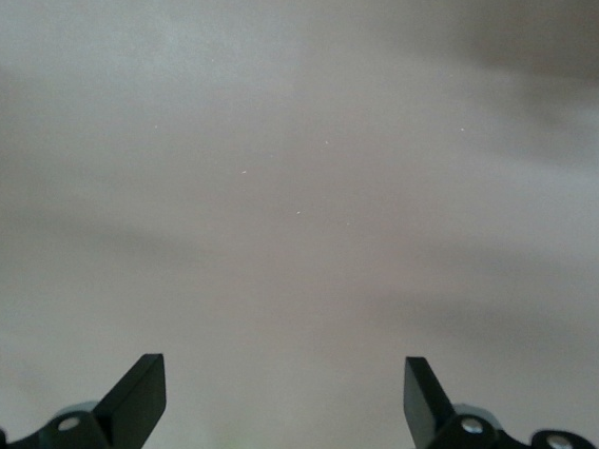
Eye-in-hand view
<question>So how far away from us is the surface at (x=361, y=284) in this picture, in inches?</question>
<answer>22.0 inches, roughly.</answer>
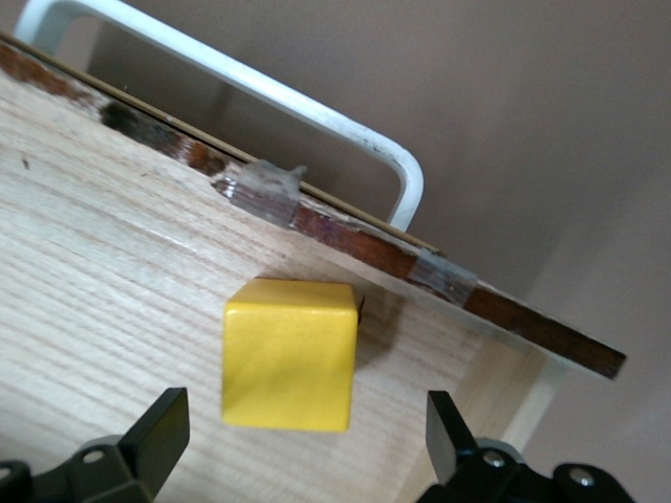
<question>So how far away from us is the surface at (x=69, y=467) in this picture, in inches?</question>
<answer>4.0 inches, roughly.</answer>
